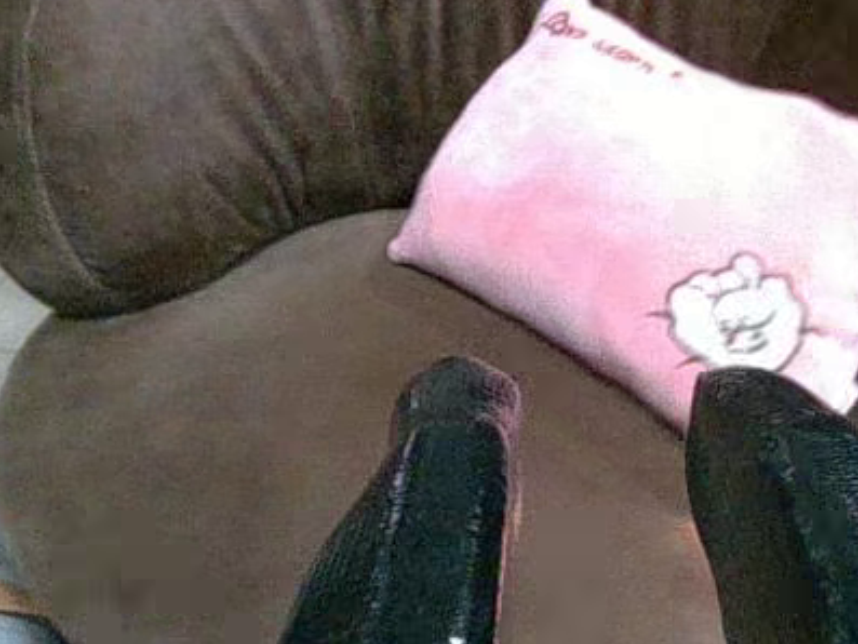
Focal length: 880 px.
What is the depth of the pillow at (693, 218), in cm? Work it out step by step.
True size ~ 21.9 cm
Opposite edges: (603, 372), (768, 91)
Size in the image = sqrt((768 - 603)**2 + (372 - 91)**2) = 326 px
Distance = focal length * true size / size in the image = 880 * 21.9 / 326 = 59.1 cm
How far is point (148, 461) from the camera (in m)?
0.57
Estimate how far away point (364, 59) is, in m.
0.74
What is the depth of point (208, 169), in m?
0.70
